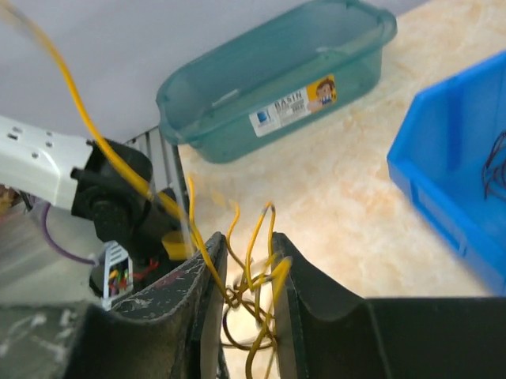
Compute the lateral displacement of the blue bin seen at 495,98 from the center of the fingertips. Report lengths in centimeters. Laterally, the blue bin seen at 495,98 lies away from the gripper tips by 22.2 cm to the right.
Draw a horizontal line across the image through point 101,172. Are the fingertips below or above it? The fingertips appear below point 101,172 in the image.
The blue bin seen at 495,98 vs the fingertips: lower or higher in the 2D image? In the 2D image, the blue bin seen at 495,98 appears higher than the fingertips.
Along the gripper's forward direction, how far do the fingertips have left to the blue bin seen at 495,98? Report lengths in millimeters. The gripper's remaining advance to be level with the blue bin seen at 495,98 is 187 mm.
